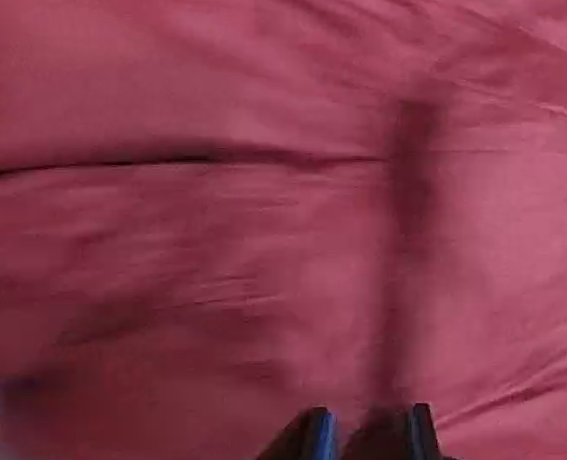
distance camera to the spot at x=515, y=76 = 18.5 centimetres.
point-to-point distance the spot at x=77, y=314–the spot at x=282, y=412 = 5.4 centimetres.
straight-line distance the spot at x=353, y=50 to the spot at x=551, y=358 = 11.7 centimetres.
